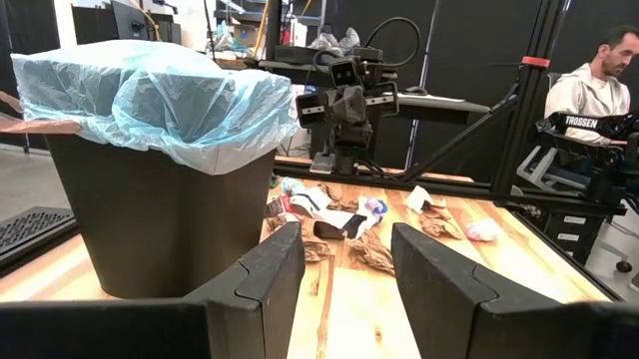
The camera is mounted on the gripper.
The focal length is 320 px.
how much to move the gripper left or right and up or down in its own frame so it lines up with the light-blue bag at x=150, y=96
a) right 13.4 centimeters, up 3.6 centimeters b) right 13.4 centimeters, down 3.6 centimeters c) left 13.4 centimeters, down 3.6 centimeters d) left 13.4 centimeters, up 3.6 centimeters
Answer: d) left 13.4 centimeters, up 3.6 centimeters
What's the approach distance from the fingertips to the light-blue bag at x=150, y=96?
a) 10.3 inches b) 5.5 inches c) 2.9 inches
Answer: b) 5.5 inches
